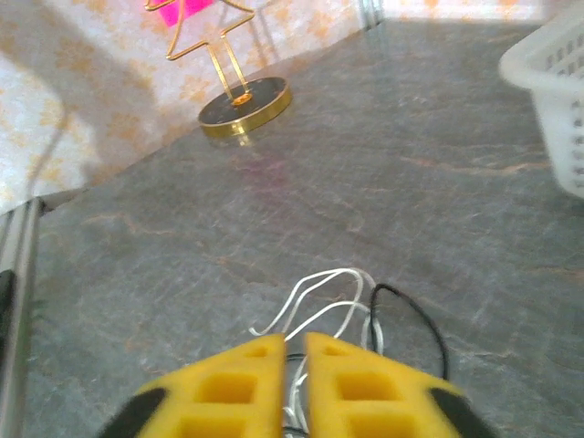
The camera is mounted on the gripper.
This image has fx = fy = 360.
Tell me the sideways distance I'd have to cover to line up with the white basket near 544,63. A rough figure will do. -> 0.16 meters to the right
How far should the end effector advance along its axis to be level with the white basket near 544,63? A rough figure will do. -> 0.18 meters
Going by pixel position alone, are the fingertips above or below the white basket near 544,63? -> below
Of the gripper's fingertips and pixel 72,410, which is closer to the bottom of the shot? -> pixel 72,410
